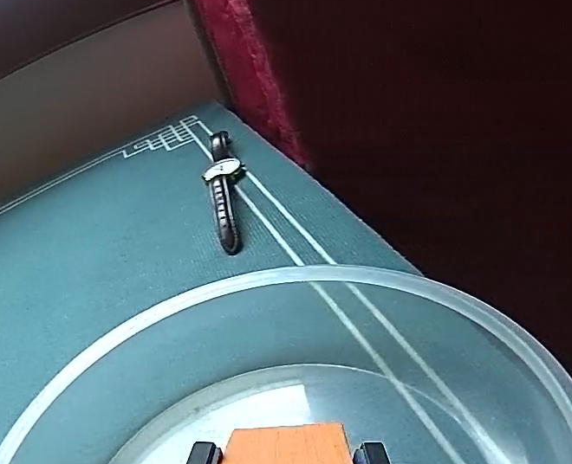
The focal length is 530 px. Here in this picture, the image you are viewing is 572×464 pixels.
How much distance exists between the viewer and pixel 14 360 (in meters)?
0.294

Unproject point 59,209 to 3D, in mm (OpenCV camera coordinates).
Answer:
(-206, -25, 459)

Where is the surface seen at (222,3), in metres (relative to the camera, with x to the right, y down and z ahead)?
(-0.052, -0.192, 0.415)

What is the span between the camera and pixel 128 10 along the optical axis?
0.559 m

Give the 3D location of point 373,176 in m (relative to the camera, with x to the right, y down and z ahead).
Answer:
(0.071, -0.047, 0.433)

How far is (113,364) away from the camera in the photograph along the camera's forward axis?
225 millimetres

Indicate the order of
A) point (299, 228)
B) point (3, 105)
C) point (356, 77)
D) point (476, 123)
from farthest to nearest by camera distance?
1. point (3, 105)
2. point (476, 123)
3. point (356, 77)
4. point (299, 228)

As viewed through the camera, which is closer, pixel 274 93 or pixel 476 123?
pixel 274 93

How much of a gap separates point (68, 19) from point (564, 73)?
1.714 ft

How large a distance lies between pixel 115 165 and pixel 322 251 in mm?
288

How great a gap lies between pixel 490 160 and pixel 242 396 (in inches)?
13.63

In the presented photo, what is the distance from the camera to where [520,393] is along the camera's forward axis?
0.165m

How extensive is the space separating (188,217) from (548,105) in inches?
13.81

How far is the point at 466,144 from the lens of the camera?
45.0 cm

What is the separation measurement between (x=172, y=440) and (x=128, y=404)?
0.027 meters

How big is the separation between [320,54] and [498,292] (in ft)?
1.031

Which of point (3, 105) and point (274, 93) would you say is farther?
point (3, 105)

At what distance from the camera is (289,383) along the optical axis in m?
0.225

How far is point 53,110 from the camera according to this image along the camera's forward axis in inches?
22.28

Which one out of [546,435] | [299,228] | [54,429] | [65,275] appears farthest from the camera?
[65,275]

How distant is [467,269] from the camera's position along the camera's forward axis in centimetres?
50.2

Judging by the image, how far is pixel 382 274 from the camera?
21.8 centimetres

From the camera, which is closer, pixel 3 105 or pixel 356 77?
pixel 356 77
